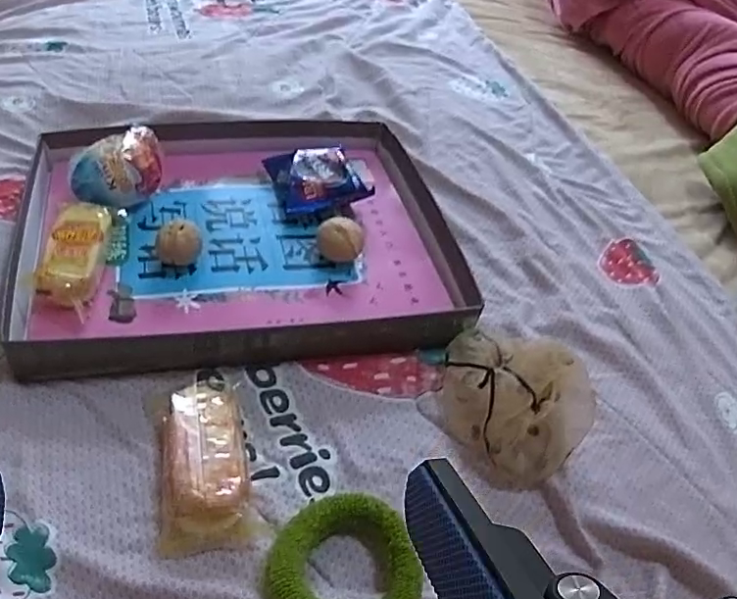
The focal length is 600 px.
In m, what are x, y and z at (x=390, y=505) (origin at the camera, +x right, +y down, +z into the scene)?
(0.015, 0.106, 0.305)

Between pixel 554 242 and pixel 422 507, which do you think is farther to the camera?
pixel 554 242

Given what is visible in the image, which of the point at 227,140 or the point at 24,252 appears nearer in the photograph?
the point at 24,252

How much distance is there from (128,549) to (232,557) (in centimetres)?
5.1

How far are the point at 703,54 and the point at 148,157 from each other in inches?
30.45

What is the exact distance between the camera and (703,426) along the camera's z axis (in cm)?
38.4

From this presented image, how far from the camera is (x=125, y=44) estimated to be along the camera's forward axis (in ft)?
2.04

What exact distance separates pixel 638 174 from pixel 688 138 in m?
0.22

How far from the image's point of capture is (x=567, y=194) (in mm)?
561

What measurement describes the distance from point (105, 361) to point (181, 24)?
1.753 feet

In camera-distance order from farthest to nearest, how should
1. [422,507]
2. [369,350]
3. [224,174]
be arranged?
[224,174] > [369,350] > [422,507]

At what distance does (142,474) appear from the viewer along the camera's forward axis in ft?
0.96

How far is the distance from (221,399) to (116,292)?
0.398ft

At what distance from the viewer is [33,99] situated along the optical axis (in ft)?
1.66

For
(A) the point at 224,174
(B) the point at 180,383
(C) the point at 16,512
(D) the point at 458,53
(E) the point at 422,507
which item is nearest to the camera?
(E) the point at 422,507

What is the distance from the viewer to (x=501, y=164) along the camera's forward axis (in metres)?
0.57

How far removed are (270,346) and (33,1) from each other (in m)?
0.70

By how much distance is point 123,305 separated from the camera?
1.212 feet

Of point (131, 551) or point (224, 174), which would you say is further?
point (224, 174)

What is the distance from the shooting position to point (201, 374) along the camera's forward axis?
13.80 inches

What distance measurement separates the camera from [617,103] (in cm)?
78.7

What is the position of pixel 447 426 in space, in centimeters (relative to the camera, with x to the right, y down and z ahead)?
(4.8, 7.4, 35.1)

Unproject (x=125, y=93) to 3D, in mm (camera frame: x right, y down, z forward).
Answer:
(-231, -206, 538)
